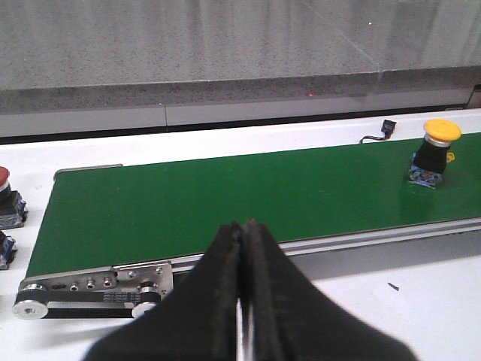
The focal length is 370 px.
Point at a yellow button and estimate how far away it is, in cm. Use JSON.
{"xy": [441, 129], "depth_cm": 40.7}
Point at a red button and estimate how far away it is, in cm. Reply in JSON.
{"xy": [4, 172], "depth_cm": 43.0}
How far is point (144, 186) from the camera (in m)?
0.426
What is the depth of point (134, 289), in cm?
35.3
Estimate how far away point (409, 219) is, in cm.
39.4
